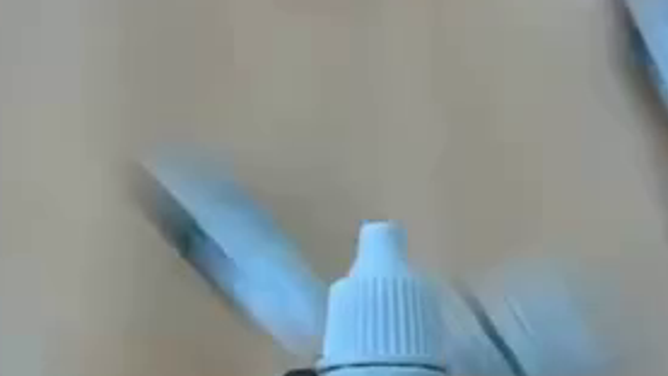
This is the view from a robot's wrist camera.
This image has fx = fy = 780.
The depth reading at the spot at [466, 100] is 0.186 m.
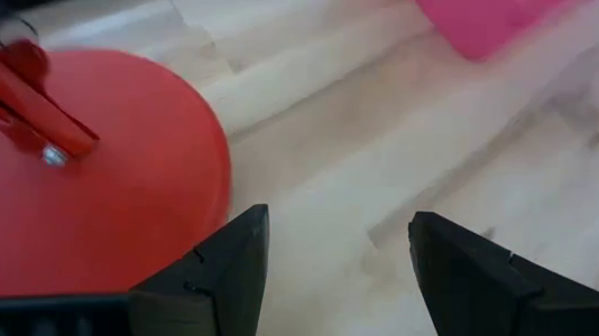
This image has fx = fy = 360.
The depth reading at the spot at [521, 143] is 0.266 m.
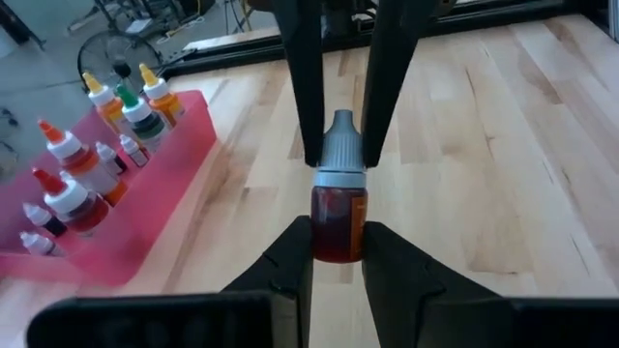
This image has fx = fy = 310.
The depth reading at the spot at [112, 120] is 0.424 m.
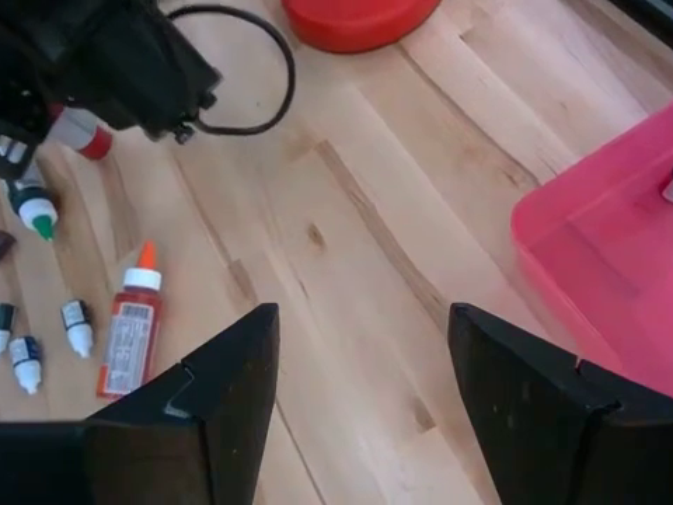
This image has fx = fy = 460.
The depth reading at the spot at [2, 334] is 0.385 m.
